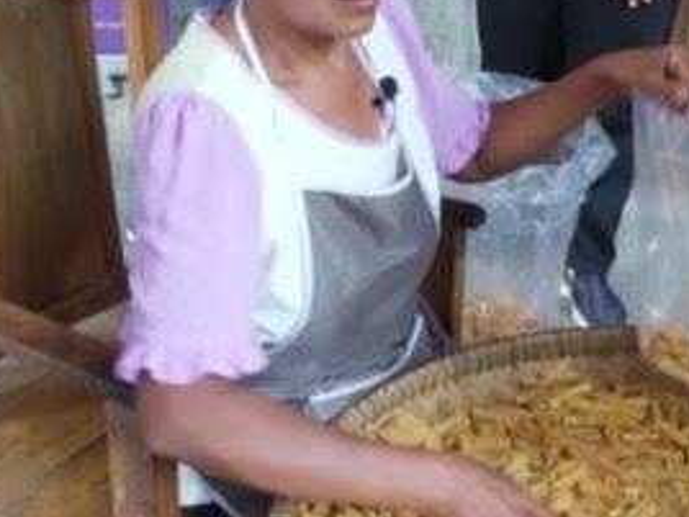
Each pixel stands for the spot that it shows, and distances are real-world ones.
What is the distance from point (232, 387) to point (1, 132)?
0.61 metres

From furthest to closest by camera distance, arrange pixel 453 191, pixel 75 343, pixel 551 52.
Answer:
pixel 551 52 > pixel 453 191 > pixel 75 343

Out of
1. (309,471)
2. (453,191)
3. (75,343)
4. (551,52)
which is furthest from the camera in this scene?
(551,52)

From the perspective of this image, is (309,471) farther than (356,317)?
No

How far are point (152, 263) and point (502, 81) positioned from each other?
1.37m

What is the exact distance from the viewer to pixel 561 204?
2188 mm

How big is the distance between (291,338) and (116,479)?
0.22 metres

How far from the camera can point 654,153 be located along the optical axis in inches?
57.2

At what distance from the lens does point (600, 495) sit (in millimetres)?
1120

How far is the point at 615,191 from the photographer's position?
2555 millimetres

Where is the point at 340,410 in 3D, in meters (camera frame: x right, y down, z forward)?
(0.00, 0.16, 1.33)

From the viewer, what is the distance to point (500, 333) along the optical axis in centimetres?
219

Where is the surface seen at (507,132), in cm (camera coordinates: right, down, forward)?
(21, -17, 160)

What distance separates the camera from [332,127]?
1272mm

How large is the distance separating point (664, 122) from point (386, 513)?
64 cm

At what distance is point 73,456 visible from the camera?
1527 mm

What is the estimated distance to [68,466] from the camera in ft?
4.96

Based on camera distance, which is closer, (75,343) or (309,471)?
(309,471)

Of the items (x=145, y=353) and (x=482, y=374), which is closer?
(x=145, y=353)

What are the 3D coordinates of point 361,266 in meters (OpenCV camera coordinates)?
(0.02, 0.01, 1.30)

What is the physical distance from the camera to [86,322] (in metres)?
1.75

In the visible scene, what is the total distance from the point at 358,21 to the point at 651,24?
1.34m

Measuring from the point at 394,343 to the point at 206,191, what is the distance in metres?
0.42
